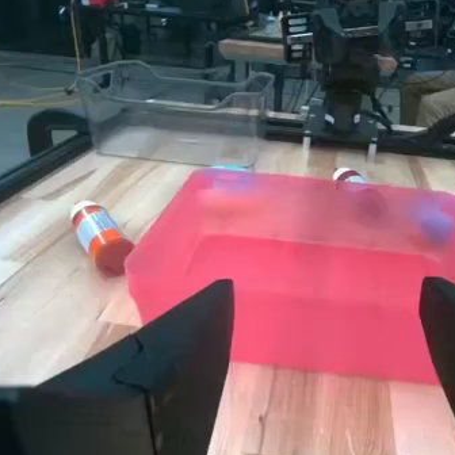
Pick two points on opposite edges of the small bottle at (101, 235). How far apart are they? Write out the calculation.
Physical size: about 3.2 cm
Opposite edges: (85, 249), (115, 225)
Size in the image = sqrt((115 - 85)^2 + (249 - 225)^2) = 38 px
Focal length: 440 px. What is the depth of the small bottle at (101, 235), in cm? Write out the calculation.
Distance from the camera = focal length * physical size / size in the image = 440 * 3.2 / 38 = 37.1 cm
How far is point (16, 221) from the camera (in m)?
0.439
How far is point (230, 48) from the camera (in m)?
1.911
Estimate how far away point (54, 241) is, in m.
0.411
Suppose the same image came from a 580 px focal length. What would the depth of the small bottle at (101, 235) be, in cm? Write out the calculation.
Distance from the camera = focal length * physical size / size in the image = 580 * 3.2 / 38 = 48.8 cm
